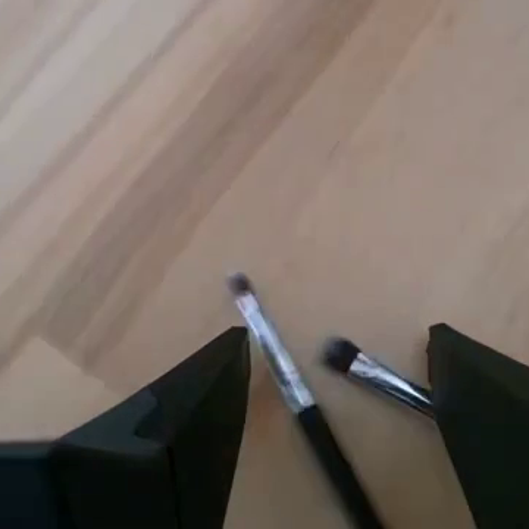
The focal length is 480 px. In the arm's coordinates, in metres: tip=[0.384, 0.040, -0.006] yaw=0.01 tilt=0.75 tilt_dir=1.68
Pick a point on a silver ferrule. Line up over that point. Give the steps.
Silver ferrule: at (271, 360)
Spot straight below the gripper: (340, 352)
Offset right in the image ≈ -0.016 m
Offset up in the image ≈ -0.002 m
Image right, in the arm's axes = (cos(yaw), sin(yaw)) = (cos(0.01), sin(0.01)) = (1.000, 0.010)
Image up, in the arm's axes = (-sin(yaw), cos(yaw)) = (-0.010, 1.000)
Move = offset right × image right + offset up × image up = -0.016 × (1.000, 0.010) + (-0.002) × (-0.010, 1.000) = (-0.016, -0.002) m
New position = tip + move = (0.384, 0.040) + (-0.016, -0.002) = (0.368, 0.038) m
Length of the move = √((-0.016)² + (-0.002)²) = 0.016 m
Lined up to begin with (within 0.02 m)? 0.016 < 0.02, so yes
